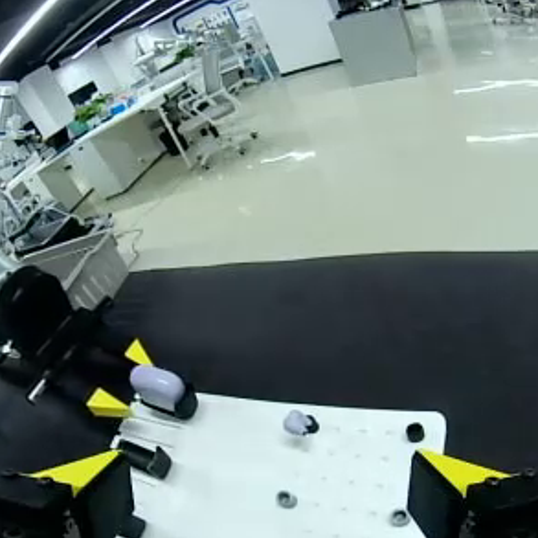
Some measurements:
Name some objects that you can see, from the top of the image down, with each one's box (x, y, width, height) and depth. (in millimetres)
white office chair: [178, 48, 81, 121], 3534 mm
white desk: [4, 73, 189, 136], 3371 mm
white cabinet: [66, 114, 97, 84], 3476 mm
gray plastic knob: [130, 365, 55, 46], 313 mm
gray plastic knob: [283, 409, 36, 28], 270 mm

